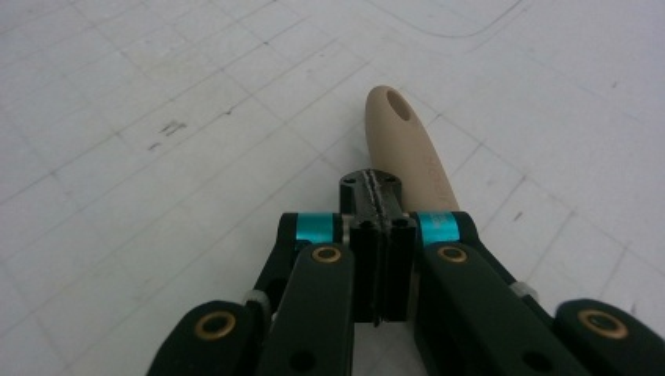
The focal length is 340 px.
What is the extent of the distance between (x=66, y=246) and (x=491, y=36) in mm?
188

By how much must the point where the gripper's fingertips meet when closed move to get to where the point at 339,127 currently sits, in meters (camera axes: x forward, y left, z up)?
(0.018, 0.006, 0.029)

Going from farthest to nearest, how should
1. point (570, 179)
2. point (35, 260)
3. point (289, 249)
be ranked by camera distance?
point (570, 179) → point (35, 260) → point (289, 249)

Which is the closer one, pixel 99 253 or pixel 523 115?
pixel 99 253

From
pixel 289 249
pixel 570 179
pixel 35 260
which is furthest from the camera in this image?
pixel 570 179

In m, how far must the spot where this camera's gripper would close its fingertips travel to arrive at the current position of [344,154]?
0.02

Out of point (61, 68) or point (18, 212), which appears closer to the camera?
point (18, 212)

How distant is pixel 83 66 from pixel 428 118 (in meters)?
0.14

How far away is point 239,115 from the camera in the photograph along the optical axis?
0.13 m

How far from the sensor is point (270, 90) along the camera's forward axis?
0.14 meters

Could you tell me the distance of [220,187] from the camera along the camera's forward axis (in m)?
0.12

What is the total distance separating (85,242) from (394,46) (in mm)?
140

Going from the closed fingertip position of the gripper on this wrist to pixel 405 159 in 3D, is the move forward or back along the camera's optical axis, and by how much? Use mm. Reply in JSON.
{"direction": "back", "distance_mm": 20}

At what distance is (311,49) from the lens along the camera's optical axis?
149mm

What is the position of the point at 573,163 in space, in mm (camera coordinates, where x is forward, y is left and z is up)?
(129, -92, 9)

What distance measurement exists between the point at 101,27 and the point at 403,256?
0.534 feet

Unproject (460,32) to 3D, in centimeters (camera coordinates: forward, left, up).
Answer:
(16.0, -6.0, 7.3)

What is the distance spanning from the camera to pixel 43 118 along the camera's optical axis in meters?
0.12

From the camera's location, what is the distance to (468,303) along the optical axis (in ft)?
0.18

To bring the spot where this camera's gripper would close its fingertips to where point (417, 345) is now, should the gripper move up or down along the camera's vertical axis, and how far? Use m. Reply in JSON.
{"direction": "down", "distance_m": 0.029}

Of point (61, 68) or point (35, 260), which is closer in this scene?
point (35, 260)

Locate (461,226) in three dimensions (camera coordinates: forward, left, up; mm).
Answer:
(74, -28, -9)

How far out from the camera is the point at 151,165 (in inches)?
4.65

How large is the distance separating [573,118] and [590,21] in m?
0.07

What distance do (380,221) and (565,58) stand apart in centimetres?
14.2

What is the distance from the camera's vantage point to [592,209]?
0.393 feet

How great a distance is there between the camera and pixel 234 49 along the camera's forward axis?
146 mm
